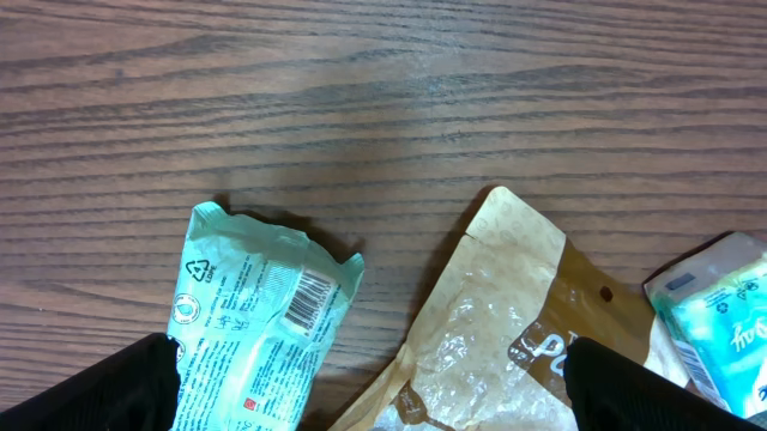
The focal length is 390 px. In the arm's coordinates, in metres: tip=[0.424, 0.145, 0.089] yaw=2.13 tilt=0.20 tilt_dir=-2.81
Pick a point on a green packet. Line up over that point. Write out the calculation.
Green packet: pixel (265, 287)
Where the gripper would land: (371, 241)
Gap right in the picture: about -0.045 m
Gap up in the picture: about -0.014 m
Picture right, in the arm's axes = (cos(yaw), sin(yaw)) = (cos(2.13), sin(2.13)) = (-0.531, 0.848)
Picture up, in the arm's axes = (-sin(yaw), cos(yaw)) = (-0.848, -0.531)
Move = gap right * picture right + gap up * picture up = -0.045 * (-0.531, 0.848) + (-0.014) * (-0.848, -0.531) = (0.036, -0.031) m
New position = tip + move = (0.424, 0.145) + (0.036, -0.031) = (0.460, 0.114) m
Length of the move = sqrt(0.036^2 + (-0.031)^2) = 0.048 m
Lined up already (within 0.02 m)? 0.048 >= 0.02, so no
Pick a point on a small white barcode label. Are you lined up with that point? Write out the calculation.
Small white barcode label: pixel (315, 285)
Where the gripper would land: (371, 241)
Gap right in the picture: about -0.025 m
Gap up in the picture: about -0.013 m
Picture right, in the arm's axes = (cos(yaw), sin(yaw)) = (cos(2.13), sin(2.13)) = (-0.531, 0.848)
Picture up, in the arm's axes = (-sin(yaw), cos(yaw)) = (-0.848, -0.531)
Move = gap right * picture right + gap up * picture up = -0.025 * (-0.531, 0.848) + (-0.013) * (-0.848, -0.531) = (0.024, -0.014) m
New position = tip + move = (0.424, 0.145) + (0.024, -0.014) = (0.448, 0.131) m
Length of the move = sqrt(0.024^2 + (-0.014)^2) = 0.028 m
Lined up (within 0.02 m)? 0.028 >= 0.02, so no
